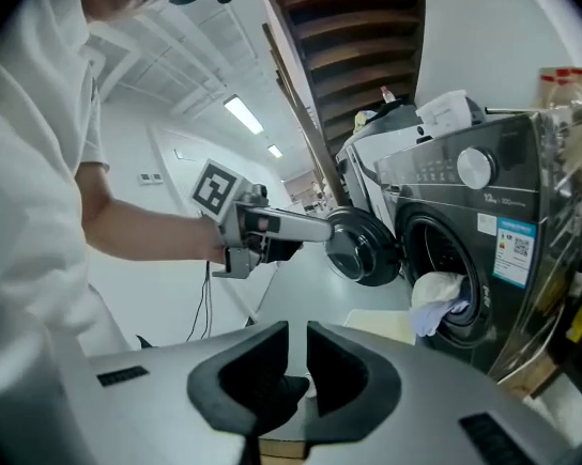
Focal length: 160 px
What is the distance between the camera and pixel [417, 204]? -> 38.3 cm
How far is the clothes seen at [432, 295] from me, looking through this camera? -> 42.5 cm
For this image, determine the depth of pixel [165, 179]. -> 112.6 cm
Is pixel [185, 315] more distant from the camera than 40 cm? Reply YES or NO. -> YES
